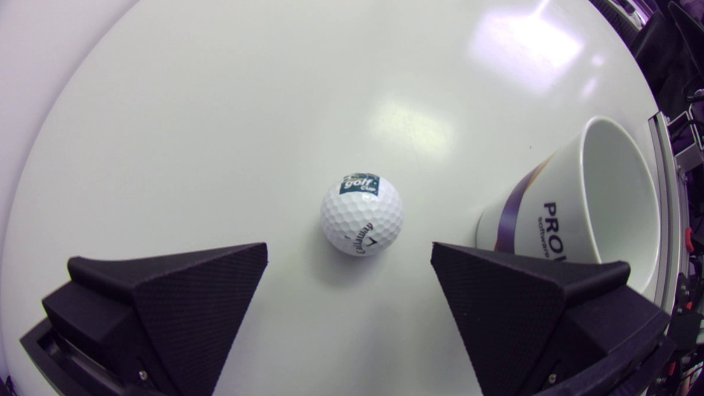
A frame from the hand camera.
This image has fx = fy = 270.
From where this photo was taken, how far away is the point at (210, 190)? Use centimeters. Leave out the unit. 16.2
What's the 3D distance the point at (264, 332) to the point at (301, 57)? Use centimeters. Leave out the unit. 20.3
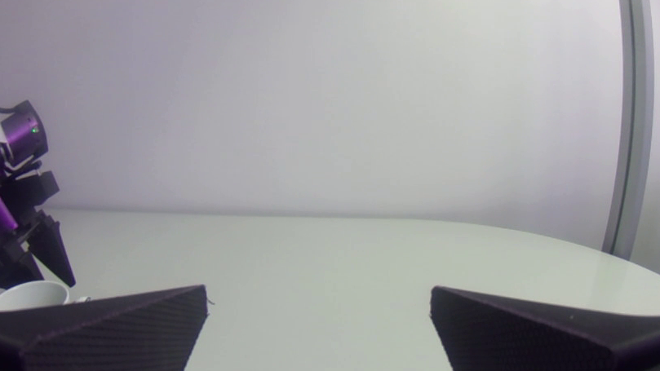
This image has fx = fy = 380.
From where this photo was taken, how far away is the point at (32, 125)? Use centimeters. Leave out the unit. 32.4
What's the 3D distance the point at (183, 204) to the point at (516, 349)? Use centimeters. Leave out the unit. 83.9
